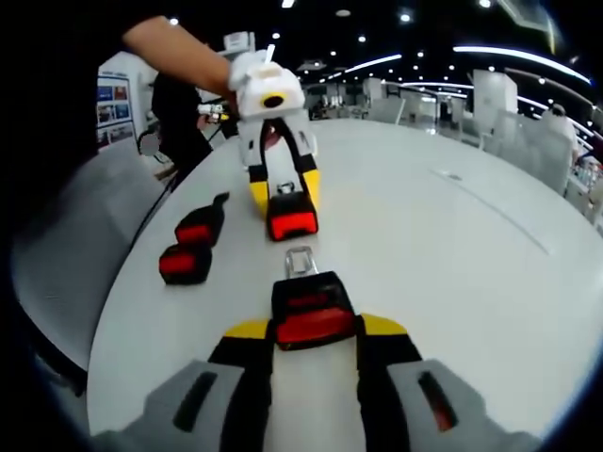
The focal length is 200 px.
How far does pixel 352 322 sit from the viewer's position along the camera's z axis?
0.103m

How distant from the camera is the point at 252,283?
6.47 inches

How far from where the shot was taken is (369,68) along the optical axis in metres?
4.551

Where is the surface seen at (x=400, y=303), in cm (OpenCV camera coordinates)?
(7.0, 5.6, 13.3)

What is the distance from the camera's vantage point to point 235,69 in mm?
150

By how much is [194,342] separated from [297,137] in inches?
9.45

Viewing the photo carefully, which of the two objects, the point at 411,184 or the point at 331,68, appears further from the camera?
the point at 331,68

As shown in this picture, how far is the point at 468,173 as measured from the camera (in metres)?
0.355

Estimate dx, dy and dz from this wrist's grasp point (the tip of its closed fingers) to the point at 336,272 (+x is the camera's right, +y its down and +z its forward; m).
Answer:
(0.020, -0.026, 0.042)

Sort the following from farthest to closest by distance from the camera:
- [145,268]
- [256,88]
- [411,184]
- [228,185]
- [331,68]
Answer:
[331,68] > [228,185] > [411,184] > [145,268] > [256,88]

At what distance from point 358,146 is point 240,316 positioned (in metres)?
0.567

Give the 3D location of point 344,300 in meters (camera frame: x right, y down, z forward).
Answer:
(0.021, 0.042, 0.111)

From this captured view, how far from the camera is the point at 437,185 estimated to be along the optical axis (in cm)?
30.0

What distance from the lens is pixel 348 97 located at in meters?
5.276

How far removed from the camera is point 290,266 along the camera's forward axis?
0.570 feet

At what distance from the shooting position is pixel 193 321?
132 millimetres

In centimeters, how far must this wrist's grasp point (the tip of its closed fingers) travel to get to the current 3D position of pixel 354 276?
5.5

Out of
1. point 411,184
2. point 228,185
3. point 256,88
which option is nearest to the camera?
point 256,88

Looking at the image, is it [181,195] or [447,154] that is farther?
[447,154]

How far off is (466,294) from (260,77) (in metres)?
0.279

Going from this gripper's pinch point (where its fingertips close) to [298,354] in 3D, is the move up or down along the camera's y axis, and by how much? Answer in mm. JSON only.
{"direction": "down", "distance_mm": 18}

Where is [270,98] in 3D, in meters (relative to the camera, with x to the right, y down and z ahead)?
(-0.039, -0.136, 0.169)

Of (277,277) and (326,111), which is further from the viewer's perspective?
(326,111)

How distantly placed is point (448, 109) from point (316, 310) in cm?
646.5

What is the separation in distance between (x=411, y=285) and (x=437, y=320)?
0.039 metres

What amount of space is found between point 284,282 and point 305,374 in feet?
0.209

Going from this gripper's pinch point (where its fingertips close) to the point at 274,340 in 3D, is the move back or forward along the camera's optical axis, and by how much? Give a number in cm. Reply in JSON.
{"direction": "back", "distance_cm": 2.5}
